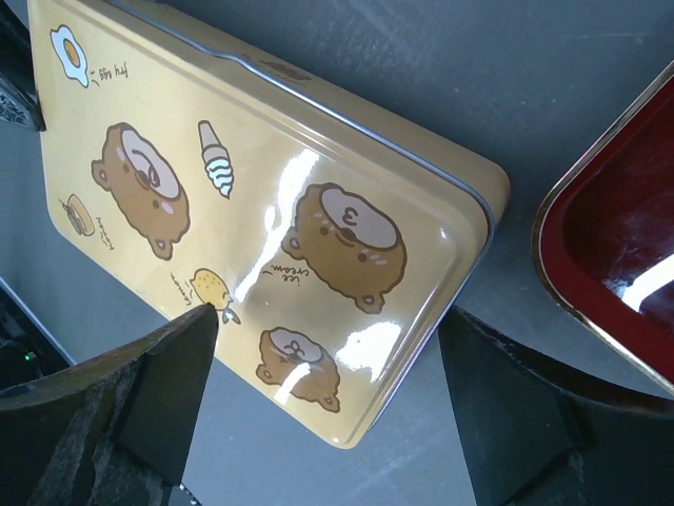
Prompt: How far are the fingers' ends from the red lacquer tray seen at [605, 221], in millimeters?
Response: 99 mm

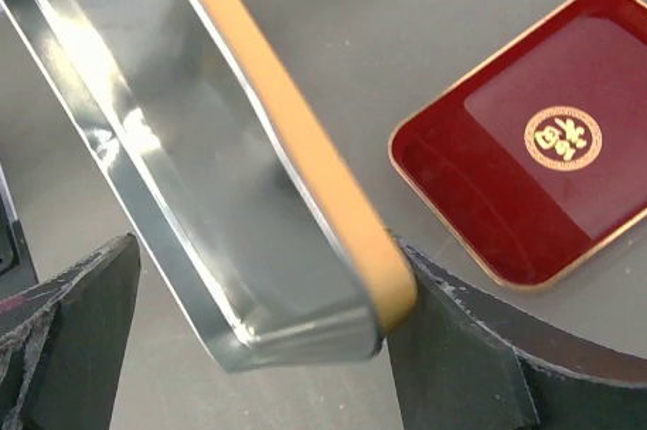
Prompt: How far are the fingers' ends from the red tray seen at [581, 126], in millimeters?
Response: 385 mm

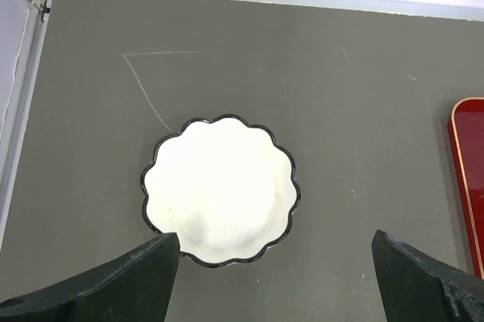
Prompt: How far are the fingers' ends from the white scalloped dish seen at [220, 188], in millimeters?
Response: 190 mm

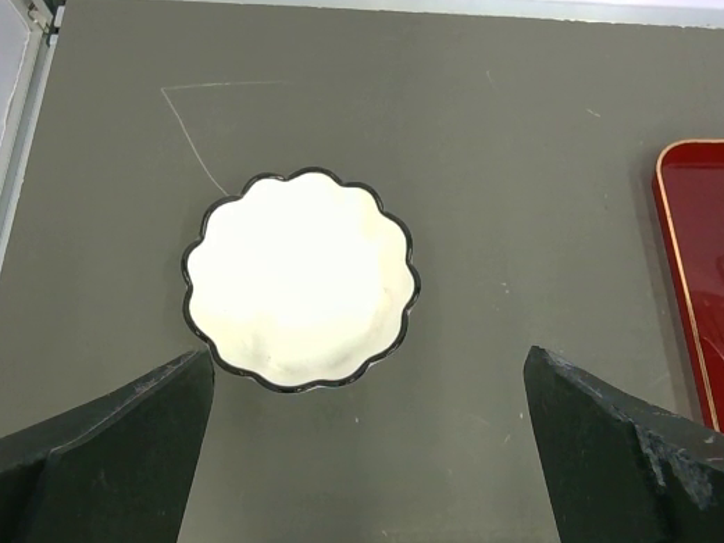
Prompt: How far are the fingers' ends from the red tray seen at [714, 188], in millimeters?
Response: 375 mm

